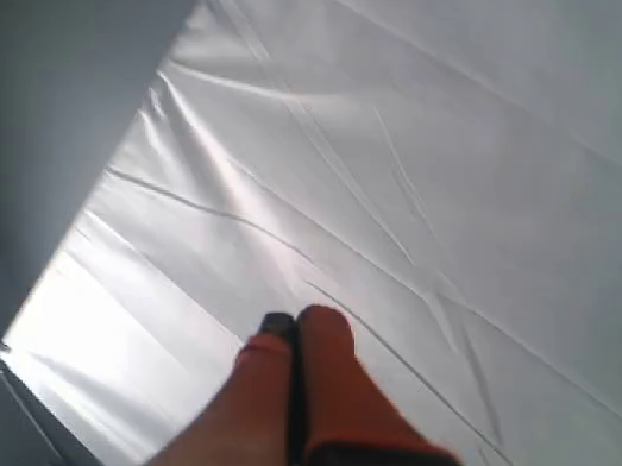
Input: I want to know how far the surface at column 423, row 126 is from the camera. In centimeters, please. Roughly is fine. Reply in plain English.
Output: The distance between the lens and the surface at column 423, row 126 is 79 cm.
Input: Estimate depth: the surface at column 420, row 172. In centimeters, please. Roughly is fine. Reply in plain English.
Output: The z-distance from the camera to the surface at column 420, row 172 is 81 cm.
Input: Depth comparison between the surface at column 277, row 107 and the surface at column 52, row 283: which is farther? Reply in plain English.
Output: For the surface at column 277, row 107 versus the surface at column 52, row 283, the deeper object is the surface at column 52, row 283.
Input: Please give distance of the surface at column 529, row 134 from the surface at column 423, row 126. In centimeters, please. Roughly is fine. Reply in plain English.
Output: Measured point to point, the surface at column 529, row 134 and the surface at column 423, row 126 are 13 cm apart.
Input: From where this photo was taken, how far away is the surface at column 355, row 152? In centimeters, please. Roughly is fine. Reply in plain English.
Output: The distance between the lens and the surface at column 355, row 152 is 84 cm.
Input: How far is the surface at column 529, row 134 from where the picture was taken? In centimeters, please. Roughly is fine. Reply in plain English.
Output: The distance between the lens and the surface at column 529, row 134 is 74 cm.
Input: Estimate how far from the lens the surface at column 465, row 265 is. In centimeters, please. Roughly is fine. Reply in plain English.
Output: Looking through the camera, the surface at column 465, row 265 is about 82 cm away.
